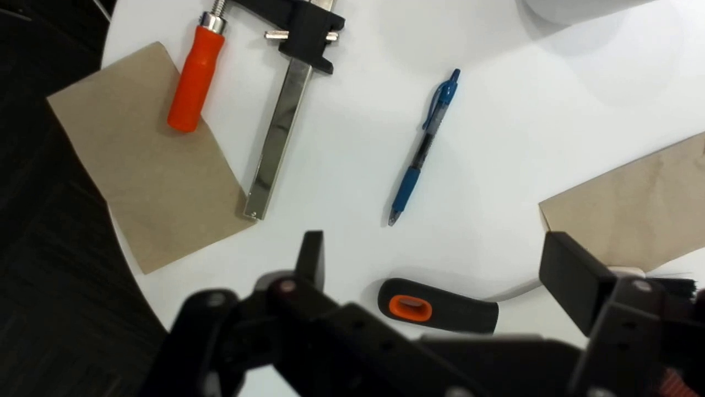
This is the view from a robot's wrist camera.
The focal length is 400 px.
required jaw opening for the black handle - 3.3 cm
est. distance the pen @ (423, 150) to the black handle @ (457, 309) - 13.7 cm
the black handle distance from viewpoint - 34.3 cm
the black handle estimated length - 10.3 cm
